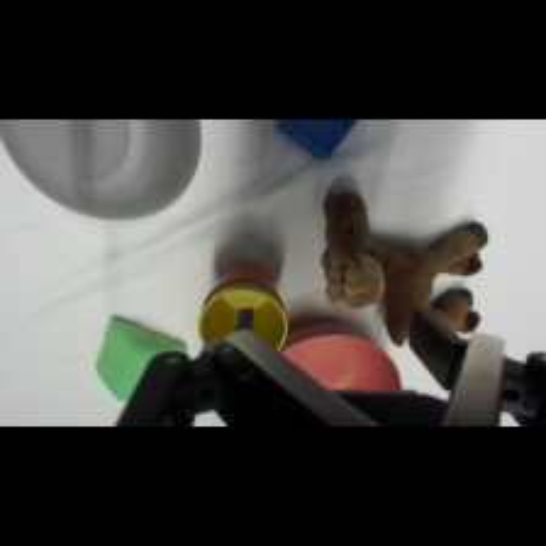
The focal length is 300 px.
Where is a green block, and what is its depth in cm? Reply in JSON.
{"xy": [127, 349], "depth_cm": 33.8}
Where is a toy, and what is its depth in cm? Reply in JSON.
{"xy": [361, 271], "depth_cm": 29.2}
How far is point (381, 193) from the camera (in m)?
0.326
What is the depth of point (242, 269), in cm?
30.9
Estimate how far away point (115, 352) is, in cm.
34.9
